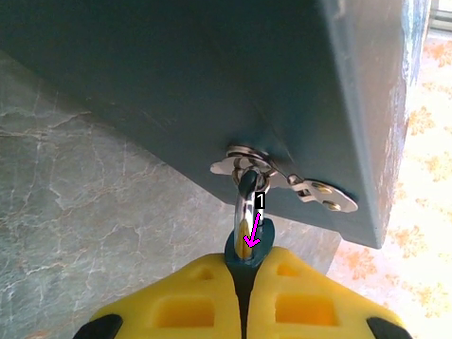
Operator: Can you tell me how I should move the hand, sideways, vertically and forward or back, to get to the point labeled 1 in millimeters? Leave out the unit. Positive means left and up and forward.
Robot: -2, 14, -5
